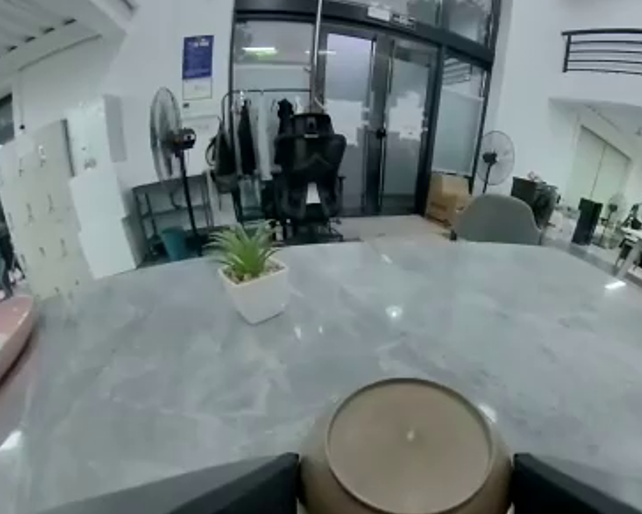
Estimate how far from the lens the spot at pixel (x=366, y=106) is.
The spot at pixel (x=366, y=106) sits about 136.3 inches away.

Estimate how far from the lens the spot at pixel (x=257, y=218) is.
The spot at pixel (x=257, y=218) sits about 139.3 inches away.

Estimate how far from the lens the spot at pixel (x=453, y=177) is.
The spot at pixel (x=453, y=177) sits about 142.0 inches away.

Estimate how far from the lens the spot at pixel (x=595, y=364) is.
The spot at pixel (x=595, y=364) sits about 5.9 inches away.

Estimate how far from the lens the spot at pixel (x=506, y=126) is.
The spot at pixel (x=506, y=126) sits about 137.8 inches away.

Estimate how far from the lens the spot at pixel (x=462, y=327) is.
The spot at pixel (x=462, y=327) sits about 8.9 inches away.

